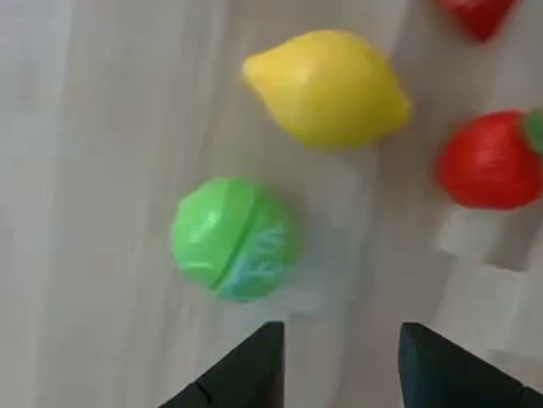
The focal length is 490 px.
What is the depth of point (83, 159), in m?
0.220
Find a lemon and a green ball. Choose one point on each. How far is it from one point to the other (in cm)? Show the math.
Lemon: pixel (328, 89), depth ~ 16.9 cm
Green ball: pixel (234, 238), depth ~ 18.4 cm
Gap across the image ~ 6.1 cm
Depth gap = 18.4 - 16.9 = 1.5 cm
Distance = sqrt(gap across the image**2 + depth gap**2) = sqrt(6.1**2 + 1.5**2) = 6.3 cm
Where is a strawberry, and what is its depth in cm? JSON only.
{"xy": [493, 159], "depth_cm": 17.9}
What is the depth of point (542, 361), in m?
0.236
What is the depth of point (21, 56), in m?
0.209
